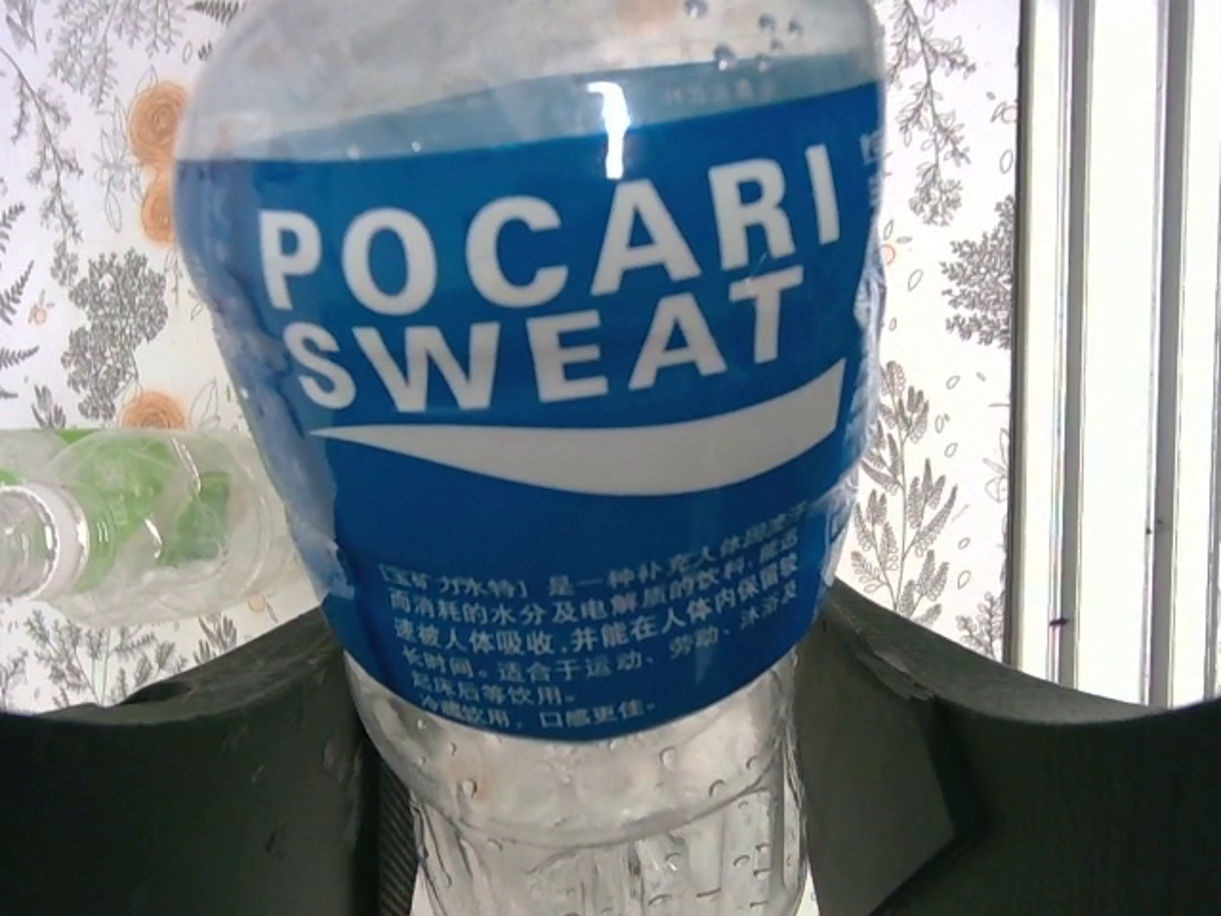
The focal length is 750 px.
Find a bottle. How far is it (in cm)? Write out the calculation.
Pixel: (142, 525)
Edges: (147, 430), (147, 623)
Span in the image = 623 - 430 = 193 px
True span ≈ 6.0 cm
Depth = focal length * true span / span in the image = 750 * 6.0 / 193 = 23.3 cm
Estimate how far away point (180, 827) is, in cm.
5.7
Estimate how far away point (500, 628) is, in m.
0.065
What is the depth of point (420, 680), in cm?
7.1
